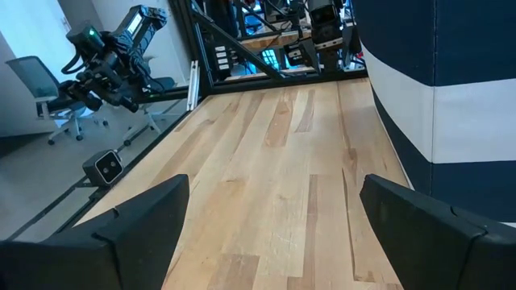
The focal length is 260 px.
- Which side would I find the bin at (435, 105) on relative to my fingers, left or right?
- right
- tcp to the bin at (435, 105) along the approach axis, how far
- 8 cm
